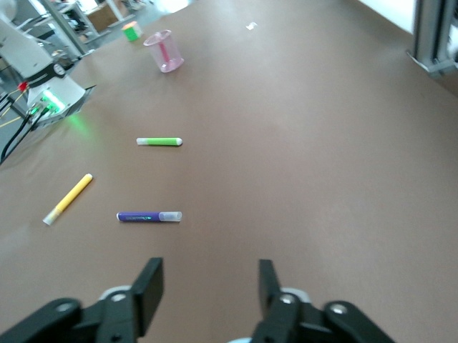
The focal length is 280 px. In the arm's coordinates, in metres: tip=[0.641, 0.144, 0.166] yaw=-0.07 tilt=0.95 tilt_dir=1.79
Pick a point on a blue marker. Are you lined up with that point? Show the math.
Blue marker: at (123, 216)
Where the gripper would land if lowered straight down: (281, 339)
Gap right in the image ≈ -0.246 m
Gap up in the image ≈ 0.211 m
Image right, in the arm's axes = (cos(yaw), sin(yaw)) = (cos(-0.07), sin(-0.07)) = (0.998, -0.070)
Image up, in the arm's axes = (-sin(yaw), cos(yaw)) = (0.070, 0.998)
Move = gap right · image right + gap up · image up = -0.246 · (0.998, -0.070) + 0.211 · (0.070, 0.998) = (-0.231, 0.228) m
Target = tip + move = (0.641, 0.144) + (-0.231, 0.228) = (0.410, 0.372) m
Length of the move = √((-0.231)² + 0.228²) = 0.325 m
Lined up (within 0.02 m)? 0.325 ≥ 0.02, so no
